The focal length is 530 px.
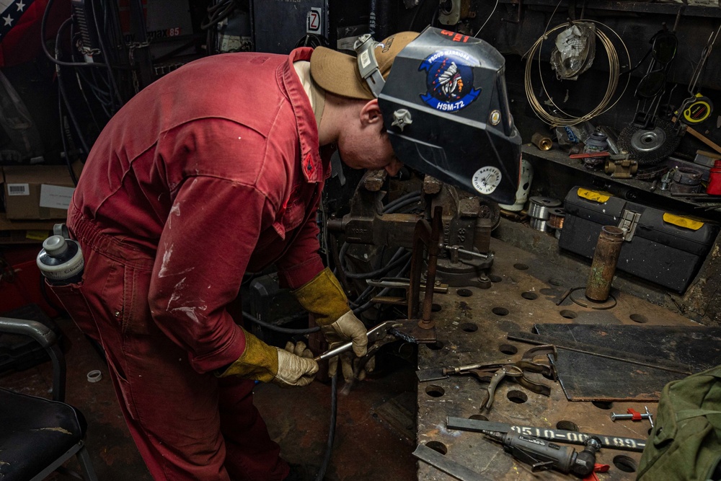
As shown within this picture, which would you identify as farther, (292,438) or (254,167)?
(292,438)

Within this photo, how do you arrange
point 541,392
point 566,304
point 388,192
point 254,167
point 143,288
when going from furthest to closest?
1. point 388,192
2. point 566,304
3. point 541,392
4. point 143,288
5. point 254,167

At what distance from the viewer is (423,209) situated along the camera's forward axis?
8.26ft

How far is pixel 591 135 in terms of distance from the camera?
293 centimetres

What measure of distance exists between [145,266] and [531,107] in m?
2.57

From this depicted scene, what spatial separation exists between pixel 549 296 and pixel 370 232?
85cm

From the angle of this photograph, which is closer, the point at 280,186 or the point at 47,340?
the point at 280,186

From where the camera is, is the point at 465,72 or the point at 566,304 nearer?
the point at 465,72

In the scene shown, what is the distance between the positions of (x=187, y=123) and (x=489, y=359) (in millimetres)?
1294

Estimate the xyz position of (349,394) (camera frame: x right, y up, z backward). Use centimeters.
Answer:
(-6, -86, -297)

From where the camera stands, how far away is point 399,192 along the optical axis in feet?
11.2

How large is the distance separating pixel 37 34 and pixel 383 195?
269 cm

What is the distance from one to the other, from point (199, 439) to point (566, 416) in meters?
1.17

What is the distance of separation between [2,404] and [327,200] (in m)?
1.99

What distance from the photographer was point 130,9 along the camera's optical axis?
3.29 m

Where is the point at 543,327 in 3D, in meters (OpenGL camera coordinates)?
(0.72, -0.34, -2.08)

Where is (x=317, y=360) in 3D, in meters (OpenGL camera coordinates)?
(-0.15, -0.43, -1.88)

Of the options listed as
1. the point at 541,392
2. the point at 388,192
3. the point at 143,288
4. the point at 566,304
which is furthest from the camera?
the point at 388,192

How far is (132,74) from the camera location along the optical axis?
3385 millimetres

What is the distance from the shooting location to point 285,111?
1344 millimetres

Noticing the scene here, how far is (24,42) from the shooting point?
11.2 ft

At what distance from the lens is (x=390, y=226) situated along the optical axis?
230cm

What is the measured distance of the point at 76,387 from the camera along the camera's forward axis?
3.04 m
